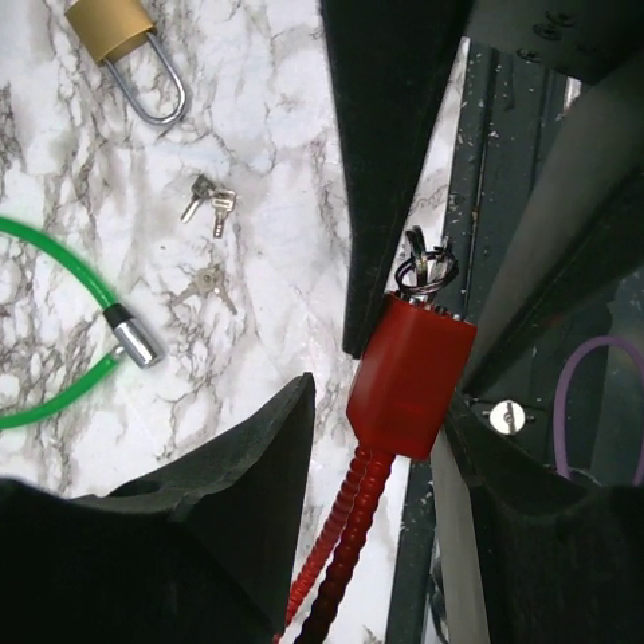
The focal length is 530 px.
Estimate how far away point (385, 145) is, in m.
0.08
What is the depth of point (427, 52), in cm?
6.5
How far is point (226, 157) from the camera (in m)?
0.44
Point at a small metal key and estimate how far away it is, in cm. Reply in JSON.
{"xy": [223, 200], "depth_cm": 43.8}
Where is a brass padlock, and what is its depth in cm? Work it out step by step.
Position in the image: (113, 27)
Edge pixels: (111, 71), (158, 39)
Span in pixels = sqrt((158 - 111)^2 + (71 - 39)^2) = 57 px
True span ≈ 4.8 cm
Distance = focal length * true span / span in pixels = 530 * 4.8 / 57 = 44.6 cm
